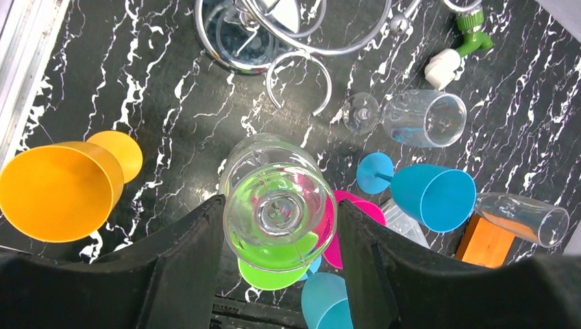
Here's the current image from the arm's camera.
For this image, determine the depth of the spot at pixel [135, 113].
39.4 centimetres
How far from the camera would you say the spot at pixel [442, 202] is?
40.9 centimetres
What's the depth of the spot at pixel [518, 310] in this frame?
3.7 centimetres
From the viewpoint of this shot, is the spot at pixel [242, 153] under 10 centimetres away? Answer yes or no.
no
Compute the depth of the spot at pixel [81, 242] in camera coordinates.
40.9 centimetres
Does the spot at pixel [388, 258] fall at a range of less than 12 centimetres from the camera? Answer yes or no.
yes
